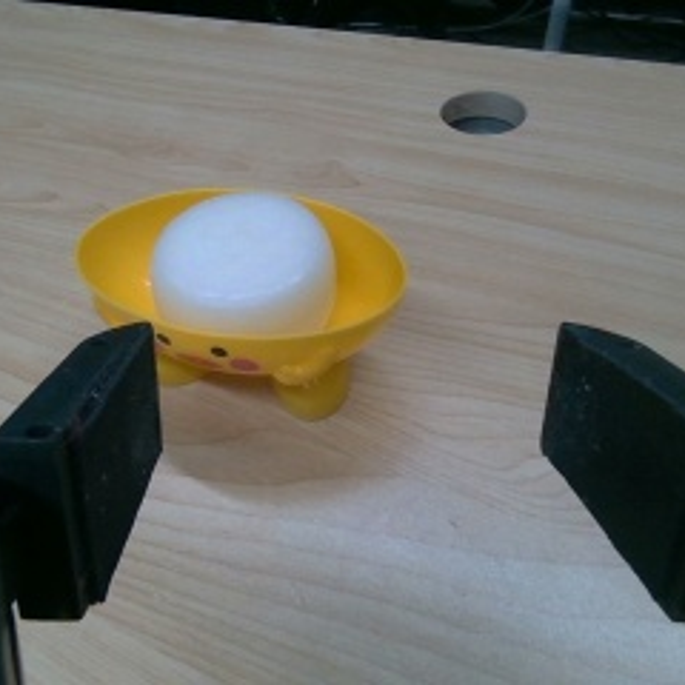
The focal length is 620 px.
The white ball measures 6.2cm across.
